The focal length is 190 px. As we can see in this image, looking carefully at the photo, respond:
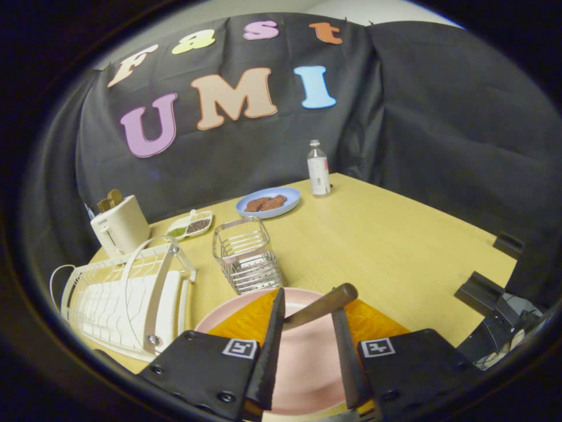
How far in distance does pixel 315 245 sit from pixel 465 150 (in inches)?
34.32

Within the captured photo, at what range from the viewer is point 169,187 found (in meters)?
0.786

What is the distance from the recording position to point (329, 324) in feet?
0.627

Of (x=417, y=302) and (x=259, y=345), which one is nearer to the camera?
(x=259, y=345)

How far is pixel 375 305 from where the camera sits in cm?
20.5

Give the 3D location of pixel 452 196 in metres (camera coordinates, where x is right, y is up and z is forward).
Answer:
(0.844, 0.097, 0.667)

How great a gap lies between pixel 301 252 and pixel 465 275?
1.014ft

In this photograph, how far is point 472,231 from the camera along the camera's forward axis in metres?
0.242

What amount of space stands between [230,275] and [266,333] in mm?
176

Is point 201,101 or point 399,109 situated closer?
point 201,101

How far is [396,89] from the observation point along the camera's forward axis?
0.728 m

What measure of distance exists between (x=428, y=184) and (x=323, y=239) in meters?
0.837

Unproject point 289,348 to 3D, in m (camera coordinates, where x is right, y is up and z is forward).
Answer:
(0.001, -0.187, 0.172)

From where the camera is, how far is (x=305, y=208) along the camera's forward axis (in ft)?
1.884

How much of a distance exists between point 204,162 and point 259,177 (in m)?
0.271

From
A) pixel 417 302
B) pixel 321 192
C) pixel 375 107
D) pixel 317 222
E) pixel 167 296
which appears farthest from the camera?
pixel 375 107

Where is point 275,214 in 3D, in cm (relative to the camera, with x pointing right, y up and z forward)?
(-1.6, -1.2, 53.7)

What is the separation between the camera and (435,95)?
1.741 ft

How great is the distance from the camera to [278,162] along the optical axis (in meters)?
0.879

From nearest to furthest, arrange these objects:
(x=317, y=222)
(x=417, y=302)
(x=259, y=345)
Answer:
(x=259, y=345) < (x=417, y=302) < (x=317, y=222)

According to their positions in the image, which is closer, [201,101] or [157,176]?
[201,101]

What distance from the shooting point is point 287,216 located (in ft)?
1.807

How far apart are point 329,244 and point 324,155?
0.351 metres
